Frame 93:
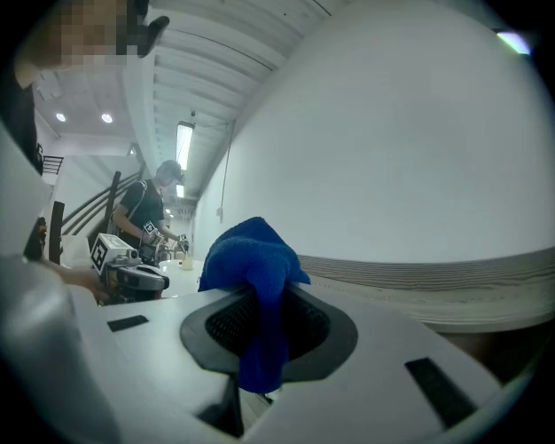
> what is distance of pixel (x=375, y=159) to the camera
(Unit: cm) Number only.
27.2
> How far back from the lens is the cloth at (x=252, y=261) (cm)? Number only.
9.6
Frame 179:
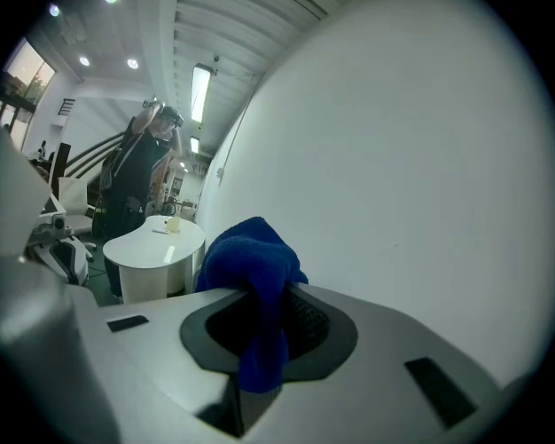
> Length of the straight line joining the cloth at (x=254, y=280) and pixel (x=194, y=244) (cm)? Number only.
95.9
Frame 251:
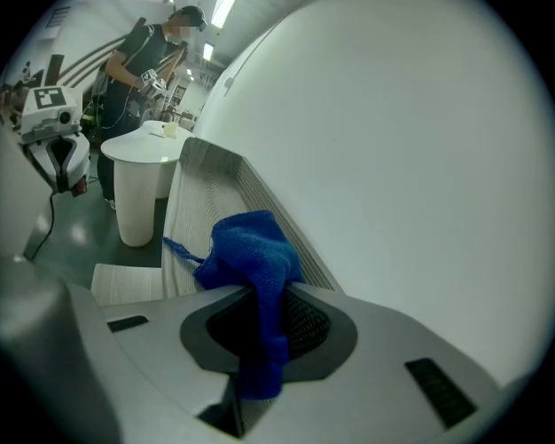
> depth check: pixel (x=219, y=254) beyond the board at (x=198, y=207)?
No
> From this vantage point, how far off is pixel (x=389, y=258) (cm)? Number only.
9.4
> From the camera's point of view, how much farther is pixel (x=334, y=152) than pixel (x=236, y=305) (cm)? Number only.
7.1
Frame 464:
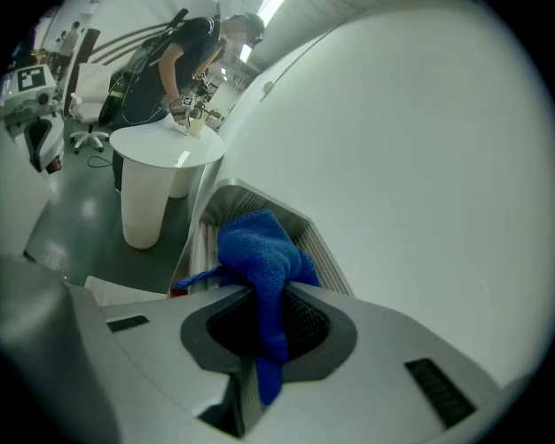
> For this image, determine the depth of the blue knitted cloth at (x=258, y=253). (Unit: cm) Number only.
10.1
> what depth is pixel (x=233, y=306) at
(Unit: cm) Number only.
7.1
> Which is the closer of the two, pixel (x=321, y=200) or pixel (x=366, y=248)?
pixel (x=366, y=248)
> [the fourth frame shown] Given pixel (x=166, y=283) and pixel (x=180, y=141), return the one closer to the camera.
pixel (x=180, y=141)
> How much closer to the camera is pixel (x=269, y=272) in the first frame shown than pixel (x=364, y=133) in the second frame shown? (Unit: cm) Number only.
5.2
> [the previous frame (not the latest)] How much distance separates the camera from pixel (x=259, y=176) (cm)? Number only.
22.7
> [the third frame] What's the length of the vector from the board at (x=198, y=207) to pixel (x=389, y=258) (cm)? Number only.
22.2
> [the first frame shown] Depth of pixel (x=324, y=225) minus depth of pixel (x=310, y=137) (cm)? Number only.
-7.7
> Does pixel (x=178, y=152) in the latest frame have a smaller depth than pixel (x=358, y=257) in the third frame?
No
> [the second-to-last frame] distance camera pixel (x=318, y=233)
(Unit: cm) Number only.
14.7
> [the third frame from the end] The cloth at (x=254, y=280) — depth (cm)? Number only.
9.3
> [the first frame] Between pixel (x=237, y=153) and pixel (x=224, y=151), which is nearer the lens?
pixel (x=237, y=153)
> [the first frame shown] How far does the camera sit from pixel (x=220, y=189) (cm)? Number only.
140.5
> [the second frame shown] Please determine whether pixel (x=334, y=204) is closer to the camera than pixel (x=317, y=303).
No
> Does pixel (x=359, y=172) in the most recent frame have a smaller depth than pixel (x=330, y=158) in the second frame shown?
Yes
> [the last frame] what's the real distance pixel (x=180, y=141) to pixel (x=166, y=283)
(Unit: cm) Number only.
92.1
